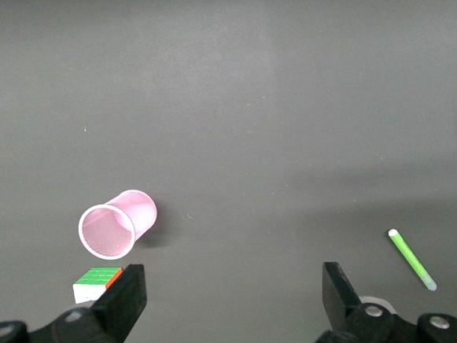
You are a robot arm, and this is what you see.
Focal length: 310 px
### Would a 20 inches advance of the TCP along its approach vector fall short of the pink cup at x=111, y=226?
Options: No | Yes
No

### Can you confirm the pink cup at x=111, y=226 lies to the right of the end effector?
Options: No | Yes
No

